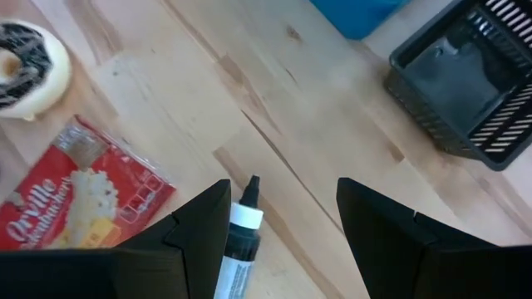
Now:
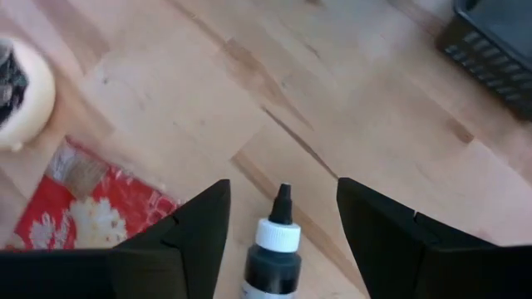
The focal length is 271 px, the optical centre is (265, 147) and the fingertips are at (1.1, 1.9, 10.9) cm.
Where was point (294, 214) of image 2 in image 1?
[259, 199]
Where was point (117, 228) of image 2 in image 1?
[110, 197]
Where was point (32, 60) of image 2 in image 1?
[56, 47]
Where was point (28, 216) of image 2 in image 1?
[30, 179]
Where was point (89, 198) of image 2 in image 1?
[89, 169]
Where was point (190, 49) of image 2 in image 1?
[191, 59]
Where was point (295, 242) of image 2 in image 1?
[258, 222]
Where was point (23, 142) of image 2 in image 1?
[35, 114]
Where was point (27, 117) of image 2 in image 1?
[44, 94]
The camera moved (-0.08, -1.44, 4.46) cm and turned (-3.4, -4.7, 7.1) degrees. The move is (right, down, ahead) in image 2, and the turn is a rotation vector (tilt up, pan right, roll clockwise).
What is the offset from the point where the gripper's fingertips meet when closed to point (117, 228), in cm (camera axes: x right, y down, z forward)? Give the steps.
In image 1: (110, 197)
Lens distortion: small
Without the rotation = (110, 197) rotated by (3.4, 4.7, -7.1) degrees = (146, 195)
Disparity in y = 195 − 228 = -33 px
Pixels from centre = 195 − 147 = 48 px
Depth = (focal length × move down − pixels from centre × move ahead) / disparity = (271 × (-1.44) − 48 × 4.46) / (-33) = (-390.24 − 214.08) / (-33) = -604.32 / (-33) = 18.3 cm
Right of the camera ≈ -10.1 cm
Down from the camera ≈ 5.6 cm
Offset = (right, down, depth) − fingertips = (-10.1, 5.6, 18.3) − (1.1, 1.9, 10.9) = (-11.2, 3.7, 7.4) cm
Would the fingertips close on that exact spot? no
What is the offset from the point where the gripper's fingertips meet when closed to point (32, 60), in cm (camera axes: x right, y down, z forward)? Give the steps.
In image 1: (56, 47)
Lens distortion: small
Without the rotation = (56, 47) rotated by (3.4, 4.7, -7.1) degrees = (75, 59)
Disparity in x = 75 − 32 = 43 px
Pixels from centre = 75 − 265 = -190 px
Depth = (focal length × move right − pixels from centre × move ahead) / disparity = (271 × (-0.08) − (-190) × 4.46) / 43 = (-21.68 − (-847.4)) / 43 = 825.72 / 43 = 19.2 cm
Right of the camera ≈ -16.8 cm
Down from the camera ≈ -6.3 cm
Offset = (right, down, depth) − fingertips = (-16.8, -6.3, 19.2) − (1.1, 1.9, 10.9) = (-17.9, -8.2, 8.3) cm
Would the fingertips close on that exact spot? no
